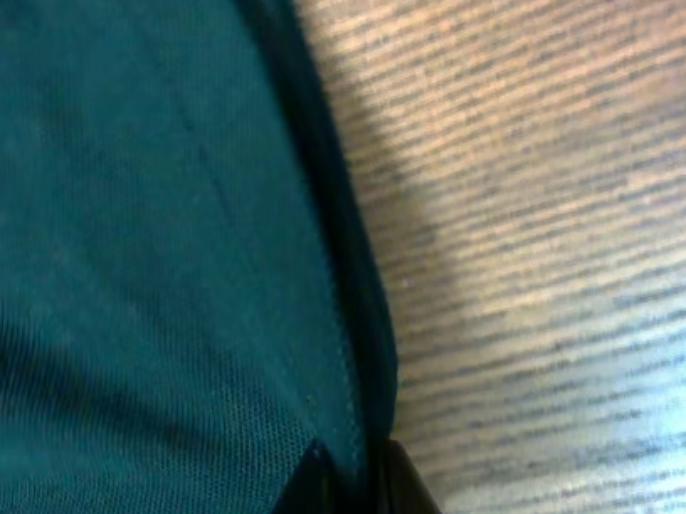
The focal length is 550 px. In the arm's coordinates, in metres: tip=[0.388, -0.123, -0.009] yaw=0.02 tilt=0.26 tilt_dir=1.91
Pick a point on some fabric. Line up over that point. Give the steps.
Fabric: pixel (110, 318)
Spot straight below the gripper: (366, 449)
Error right in the image ≈ -0.049 m
Error up in the image ≈ 0.023 m
Image right, in the arm's axes = (cos(yaw), sin(yaw)) = (cos(0.02), sin(0.02)) = (1.000, 0.020)
Image up, in the arm's axes = (-sin(yaw), cos(yaw)) = (-0.020, 1.000)
Move = error right · image right + error up · image up = -0.049 · (1.000, 0.020) + 0.023 · (-0.020, 1.000) = (-0.049, 0.022) m
New position = tip + move = (0.388, -0.123) + (-0.049, 0.022) = (0.339, -0.101) m
Length of the move = √((-0.049)² + 0.022²) = 0.054 m
Lined up already (within 0.02 m)? 0.054 ≥ 0.02, so no
